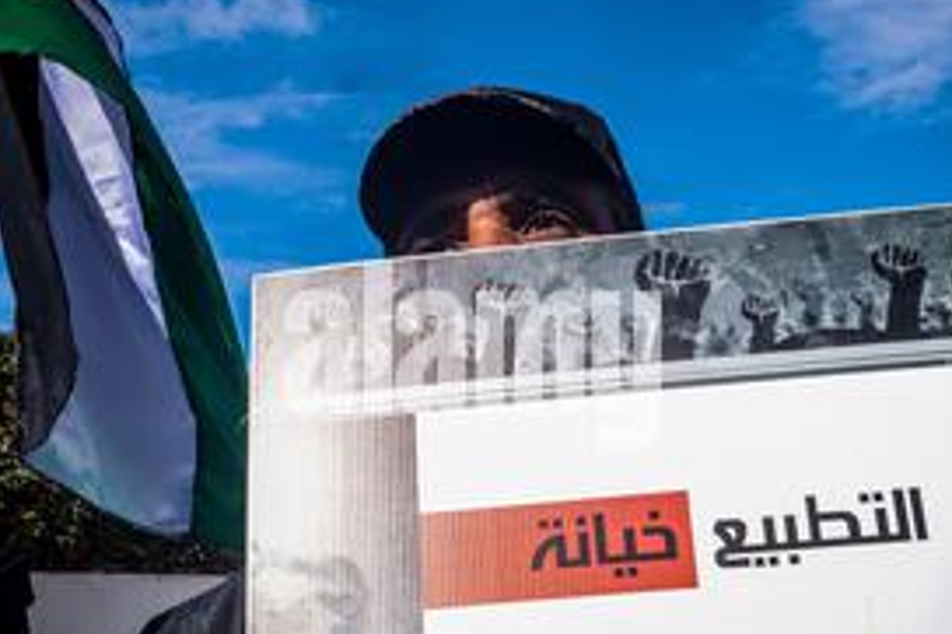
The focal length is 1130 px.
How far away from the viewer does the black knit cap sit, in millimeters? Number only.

852

